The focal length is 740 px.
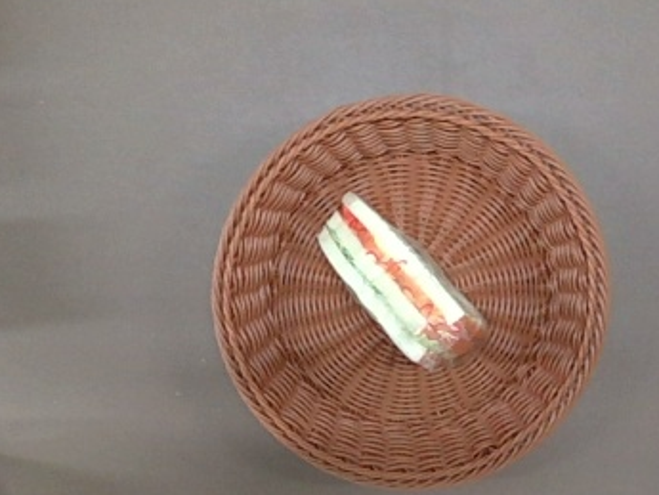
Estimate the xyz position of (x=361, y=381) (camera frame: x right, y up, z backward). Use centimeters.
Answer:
(2.7, -10.9, -59.5)

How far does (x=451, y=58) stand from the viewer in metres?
0.587

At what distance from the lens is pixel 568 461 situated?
0.596 metres

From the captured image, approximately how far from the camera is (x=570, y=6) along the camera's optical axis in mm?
576

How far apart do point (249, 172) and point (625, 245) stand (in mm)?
307

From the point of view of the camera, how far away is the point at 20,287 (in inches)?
24.73

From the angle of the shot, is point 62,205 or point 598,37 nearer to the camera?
point 598,37

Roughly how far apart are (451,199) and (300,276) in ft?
0.437

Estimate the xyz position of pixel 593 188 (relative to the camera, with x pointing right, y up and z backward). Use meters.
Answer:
(0.210, 0.047, -0.582)

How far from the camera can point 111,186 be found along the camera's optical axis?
616 mm

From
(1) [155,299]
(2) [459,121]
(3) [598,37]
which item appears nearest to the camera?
(2) [459,121]

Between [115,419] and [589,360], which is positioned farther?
[115,419]

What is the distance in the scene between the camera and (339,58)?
59.5 cm

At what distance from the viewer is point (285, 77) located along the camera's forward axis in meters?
0.599

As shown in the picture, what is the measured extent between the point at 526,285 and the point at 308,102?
0.224m

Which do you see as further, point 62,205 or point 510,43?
point 62,205

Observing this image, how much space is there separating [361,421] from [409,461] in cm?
5.1

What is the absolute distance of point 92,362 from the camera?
62.7 centimetres

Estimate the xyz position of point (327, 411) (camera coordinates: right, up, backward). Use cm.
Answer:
(-0.1, -13.3, -58.9)

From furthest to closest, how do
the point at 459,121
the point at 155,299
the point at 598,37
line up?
the point at 155,299
the point at 598,37
the point at 459,121

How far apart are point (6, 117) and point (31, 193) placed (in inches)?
2.42

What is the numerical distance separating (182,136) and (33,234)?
0.146 metres

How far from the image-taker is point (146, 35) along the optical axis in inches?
23.90
